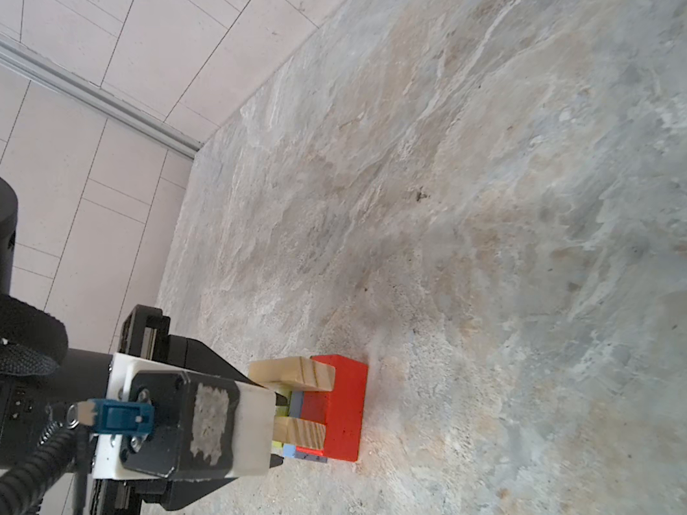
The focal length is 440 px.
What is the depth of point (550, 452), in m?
0.19
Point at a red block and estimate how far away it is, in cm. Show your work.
Pixel: (333, 408)
Edge pixels: (302, 403), (363, 410)
Size in pixels = √((363 - 302)² + (410 - 403)²) = 61 px
Real size ≈ 4.0 cm
Depth = focal length × real size / size in pixels = 440 × 4.0 / 61 = 28.9 cm
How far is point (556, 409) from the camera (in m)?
0.19
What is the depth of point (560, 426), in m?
0.19
